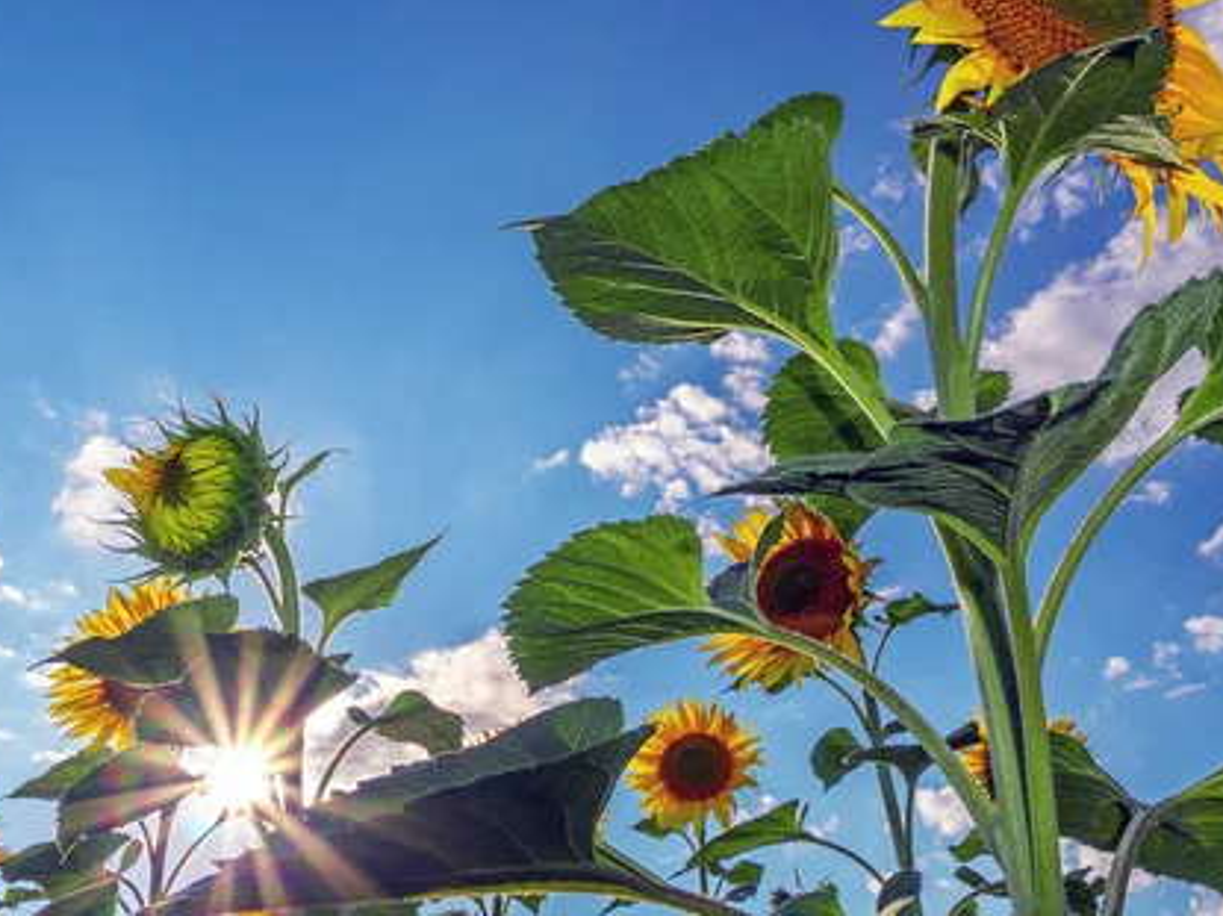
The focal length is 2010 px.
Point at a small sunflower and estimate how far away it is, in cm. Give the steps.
Pixel: (794, 596)
Endpoints: (767, 690), (817, 513)
Size in the image = sqrt((817 - 767)**2 + (690 - 513)**2) = 184 px
Real size ~ 15.1 cm
Distance from the camera = focal length * real size / size in the image = 2010 * 15.1 / 184 = 165.0 cm
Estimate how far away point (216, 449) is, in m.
1.393
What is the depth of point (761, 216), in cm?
98.0
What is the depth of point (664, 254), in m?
0.992
